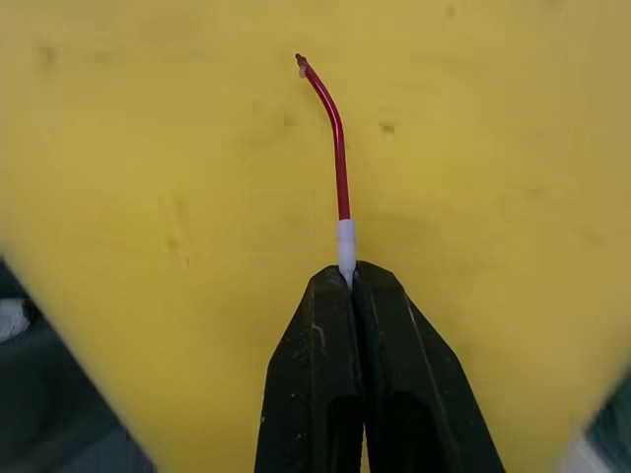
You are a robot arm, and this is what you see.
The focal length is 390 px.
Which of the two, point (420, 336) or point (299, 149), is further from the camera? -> point (299, 149)
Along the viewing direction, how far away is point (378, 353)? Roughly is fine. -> roughly 7 cm
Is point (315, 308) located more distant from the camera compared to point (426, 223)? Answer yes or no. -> no
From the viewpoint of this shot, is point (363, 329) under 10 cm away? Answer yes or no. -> yes
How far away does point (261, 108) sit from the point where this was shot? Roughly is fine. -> roughly 14 cm
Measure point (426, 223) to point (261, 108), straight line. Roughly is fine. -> roughly 7 cm
